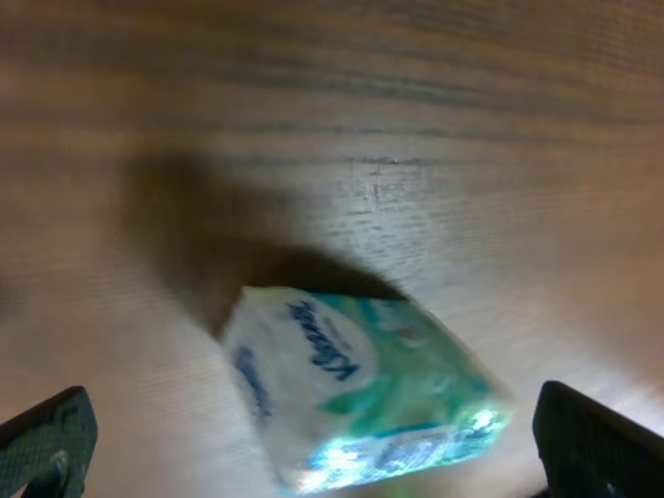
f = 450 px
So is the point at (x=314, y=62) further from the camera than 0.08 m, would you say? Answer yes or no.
yes
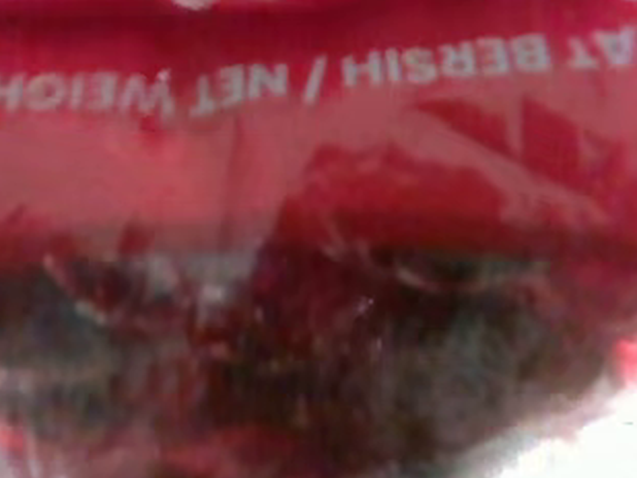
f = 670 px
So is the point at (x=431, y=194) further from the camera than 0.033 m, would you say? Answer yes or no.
yes
